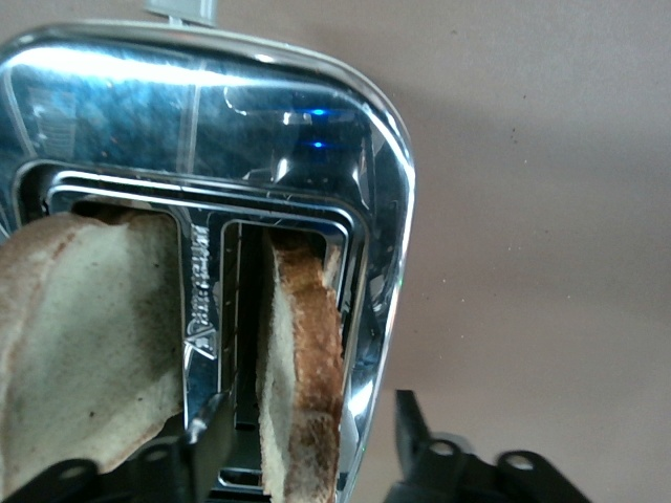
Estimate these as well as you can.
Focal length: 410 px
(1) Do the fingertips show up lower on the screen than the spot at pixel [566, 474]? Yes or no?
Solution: no
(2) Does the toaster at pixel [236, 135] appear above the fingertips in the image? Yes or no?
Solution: yes
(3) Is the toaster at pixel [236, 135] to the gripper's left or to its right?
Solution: left
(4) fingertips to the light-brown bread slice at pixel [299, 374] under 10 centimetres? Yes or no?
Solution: yes
